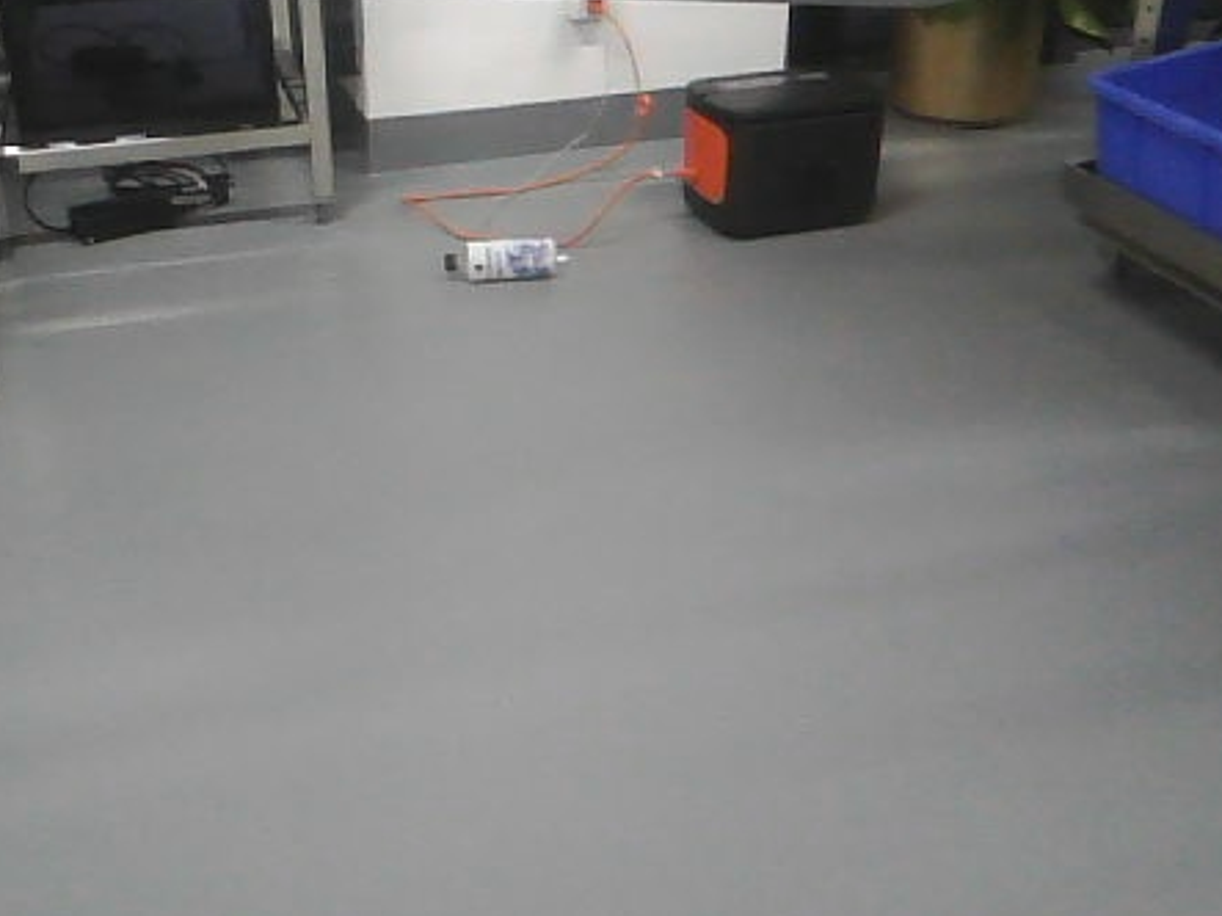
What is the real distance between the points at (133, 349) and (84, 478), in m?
0.36
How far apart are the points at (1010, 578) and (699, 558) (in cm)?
34.2
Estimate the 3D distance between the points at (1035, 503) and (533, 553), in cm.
61.9
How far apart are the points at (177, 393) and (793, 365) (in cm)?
87.4
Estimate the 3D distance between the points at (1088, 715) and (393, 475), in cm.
85.0
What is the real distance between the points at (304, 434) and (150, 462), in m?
0.21
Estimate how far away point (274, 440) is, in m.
1.83
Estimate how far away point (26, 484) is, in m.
1.76
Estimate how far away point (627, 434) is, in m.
1.83
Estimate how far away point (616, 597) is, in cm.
151.4
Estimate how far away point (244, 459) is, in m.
1.77
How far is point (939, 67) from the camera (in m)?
2.79
